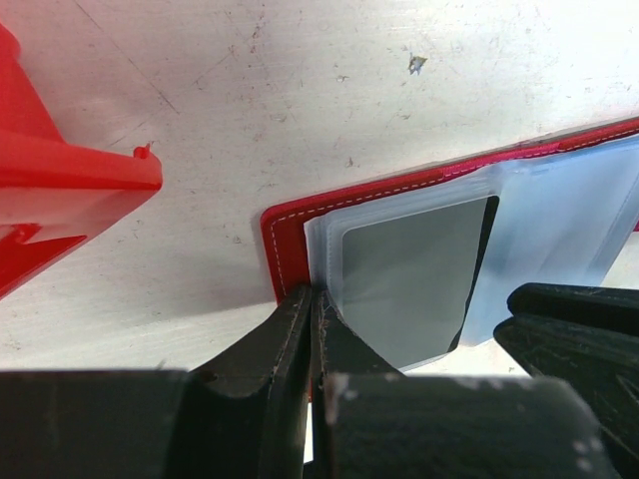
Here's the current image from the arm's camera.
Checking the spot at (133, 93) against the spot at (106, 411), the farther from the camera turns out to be the spot at (133, 93).
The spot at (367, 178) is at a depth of 13 centimeters.
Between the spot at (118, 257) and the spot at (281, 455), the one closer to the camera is the spot at (281, 455).
